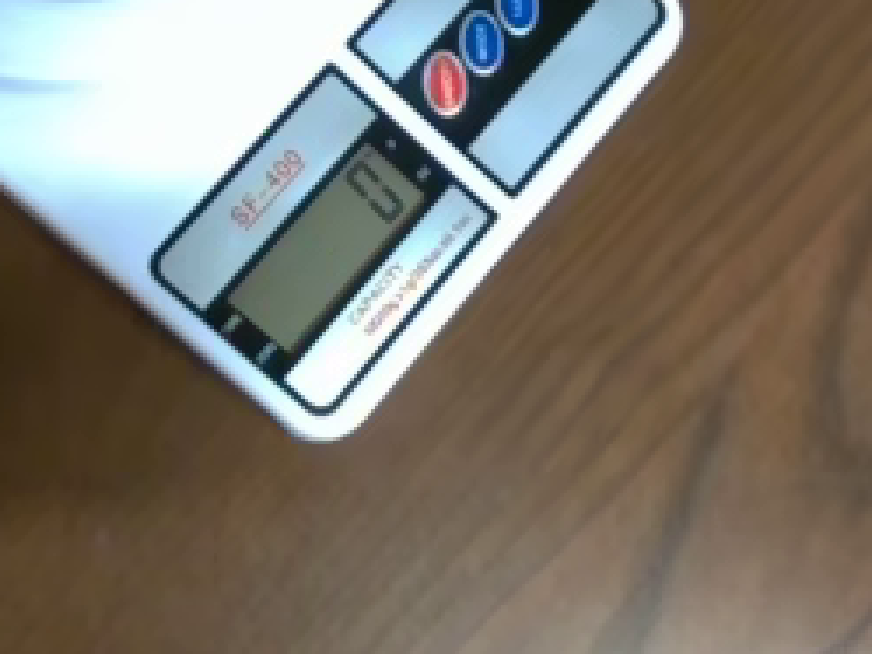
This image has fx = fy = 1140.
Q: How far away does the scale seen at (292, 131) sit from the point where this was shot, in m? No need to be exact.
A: 0.27 m
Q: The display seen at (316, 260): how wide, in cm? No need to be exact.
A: 2 cm
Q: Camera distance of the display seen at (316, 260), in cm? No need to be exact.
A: 27 cm
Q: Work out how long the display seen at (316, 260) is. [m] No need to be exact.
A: 0.05 m
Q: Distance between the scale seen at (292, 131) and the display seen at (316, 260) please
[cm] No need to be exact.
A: 3 cm
